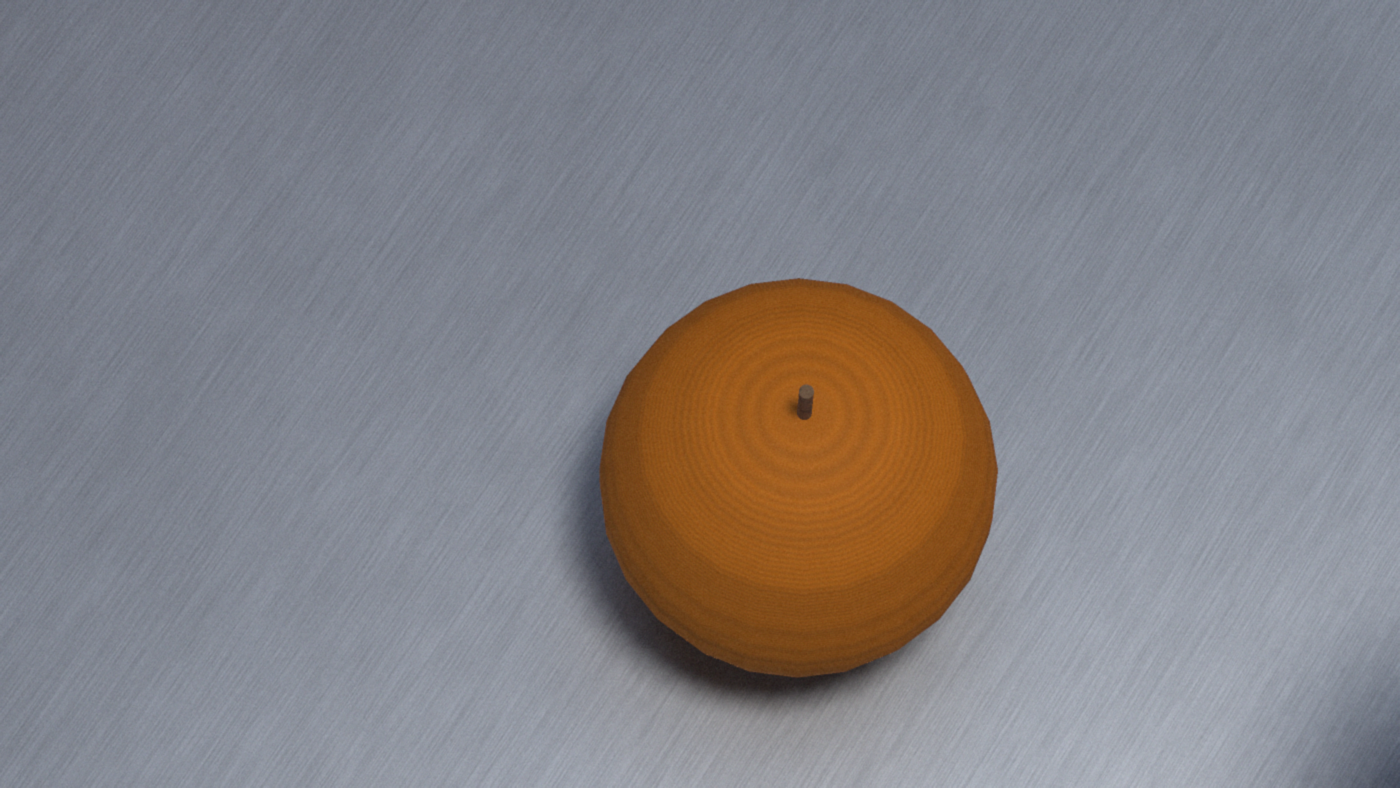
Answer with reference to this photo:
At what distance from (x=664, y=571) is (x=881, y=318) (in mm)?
57

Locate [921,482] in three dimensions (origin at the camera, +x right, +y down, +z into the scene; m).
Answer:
(0.037, 0.015, 0.725)

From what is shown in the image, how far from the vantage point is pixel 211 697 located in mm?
771

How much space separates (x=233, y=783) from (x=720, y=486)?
11.0 centimetres

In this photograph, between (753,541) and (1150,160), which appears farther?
(1150,160)

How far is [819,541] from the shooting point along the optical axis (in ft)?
2.36

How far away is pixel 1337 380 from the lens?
0.80m

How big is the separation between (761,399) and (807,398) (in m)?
0.01

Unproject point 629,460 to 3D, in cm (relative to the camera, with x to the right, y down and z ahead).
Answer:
(-1.2, 1.1, 73.5)

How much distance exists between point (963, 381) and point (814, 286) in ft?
0.10

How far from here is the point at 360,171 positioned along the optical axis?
2.650ft

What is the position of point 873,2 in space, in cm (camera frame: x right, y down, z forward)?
(3.3, -7.5, 82.2)

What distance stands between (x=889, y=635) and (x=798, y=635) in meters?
0.02

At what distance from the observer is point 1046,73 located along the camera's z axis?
0.82m

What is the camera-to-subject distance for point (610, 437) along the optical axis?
0.74 metres

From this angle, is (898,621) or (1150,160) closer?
(898,621)

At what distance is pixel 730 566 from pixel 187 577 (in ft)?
0.37

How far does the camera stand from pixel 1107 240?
805mm

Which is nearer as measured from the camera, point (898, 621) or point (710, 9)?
point (898, 621)

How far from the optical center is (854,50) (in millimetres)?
818

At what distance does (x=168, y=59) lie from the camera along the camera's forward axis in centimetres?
81.6
